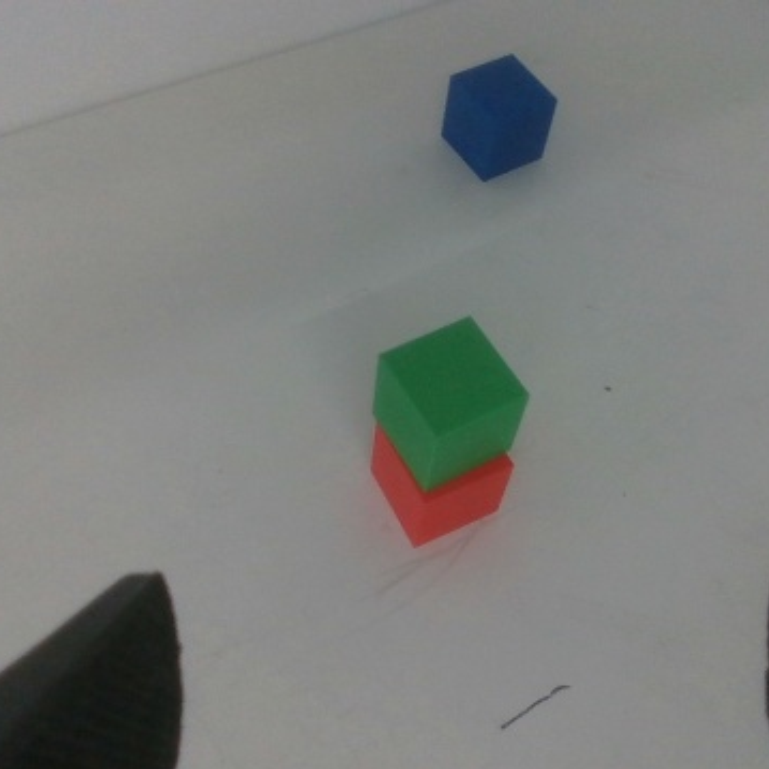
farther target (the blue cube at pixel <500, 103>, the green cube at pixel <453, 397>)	blue cube
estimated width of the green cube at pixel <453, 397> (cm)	6.7
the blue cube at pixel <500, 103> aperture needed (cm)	6.8
